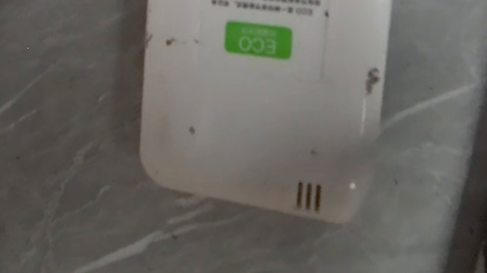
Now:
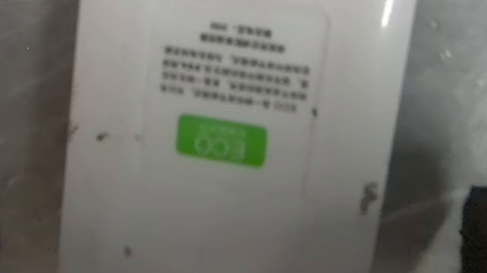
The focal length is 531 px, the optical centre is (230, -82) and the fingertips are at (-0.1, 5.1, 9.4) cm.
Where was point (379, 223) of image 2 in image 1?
[383, 104]
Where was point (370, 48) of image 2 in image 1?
out of view
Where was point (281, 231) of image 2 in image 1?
[306, 109]
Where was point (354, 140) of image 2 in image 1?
[358, 34]
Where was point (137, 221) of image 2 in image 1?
[198, 106]
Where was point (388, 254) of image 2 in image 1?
[400, 146]
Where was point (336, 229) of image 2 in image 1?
[348, 105]
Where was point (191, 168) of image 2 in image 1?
[236, 63]
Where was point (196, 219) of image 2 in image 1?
[242, 103]
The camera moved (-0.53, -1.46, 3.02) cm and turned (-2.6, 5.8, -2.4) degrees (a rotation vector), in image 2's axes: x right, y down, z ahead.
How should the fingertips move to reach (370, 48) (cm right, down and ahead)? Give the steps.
In image 1: out of view, so can't triangulate
Depth ~ 8.6 cm
Right of the camera = (x - centre x) * depth / focal length = (370 - 230) * 8.6 / 531 = 2.3 cm
Down from the camera = (y - centre y) * depth / focal length = (48 - (-82)) * 8.6 / 531 = 2.1 cm
From the fingertips = (right, down, depth) - fingertips = (2.3, 2.1, 8.6) - (-0.1, 5.1, 9.4) = (2.4, -3.0, -0.8) cm
Would closing now pinch that exact spot? no
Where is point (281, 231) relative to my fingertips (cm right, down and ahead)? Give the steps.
In image 1: (306, 109)
Lens distortion: small
With the camera's turn undone = (306, 109) rotated by (2.6, -5.8, 2.4) degrees = (244, 83)
Disparity in y = 83 - 231 = -148 px
Pixels from centre = 83 - (-82) = 165 px
Depth = (focal length * move down - pixels from centre * move ahead) / disparity = (531 * (-1.46) - 165 * 3.02) / (-148) = (-775.26 - 498.3) / (-148) = -1273.56 / (-148) = 8.6 cm
Right of the camera ~ 0.8 cm
Down from the camera ~ 4.8 cm
From the fingertips = (right, down, depth) - fingertips = (0.8, 4.8, 8.6) - (-0.1, 5.1, 9.4) = (0.9, -0.3, -0.8) cm
Would closing now pinch that exact spot? yes
